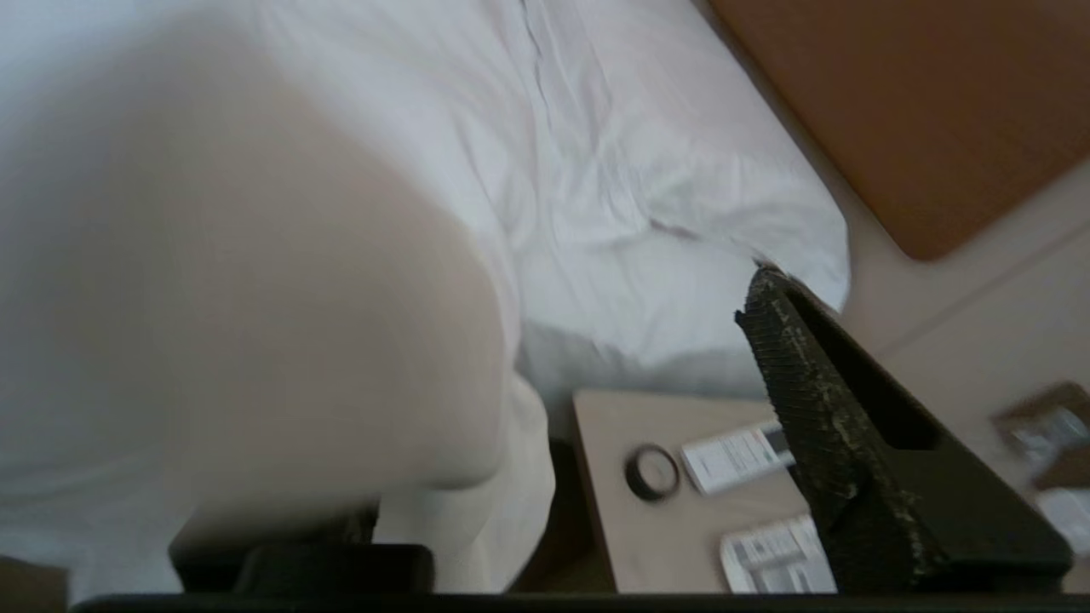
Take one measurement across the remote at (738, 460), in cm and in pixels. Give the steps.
Physical size ≈ 5.6 cm
Edges: (729, 432), (745, 482)
Size in the image = √((745 − 729)² + (482 − 432)²) = 52 px
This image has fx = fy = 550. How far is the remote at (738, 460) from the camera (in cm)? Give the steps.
Depth = focal length × physical size ÷ size in the image = 550 × 5.6 ÷ 52 = 59.2 cm
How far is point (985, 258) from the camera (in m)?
0.72
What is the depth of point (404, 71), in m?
0.52
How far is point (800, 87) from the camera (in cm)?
89.2
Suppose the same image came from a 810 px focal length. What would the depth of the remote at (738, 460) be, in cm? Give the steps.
Depth = focal length × physical size ÷ size in the image = 810 × 5.6 ÷ 52 = 87.2 cm
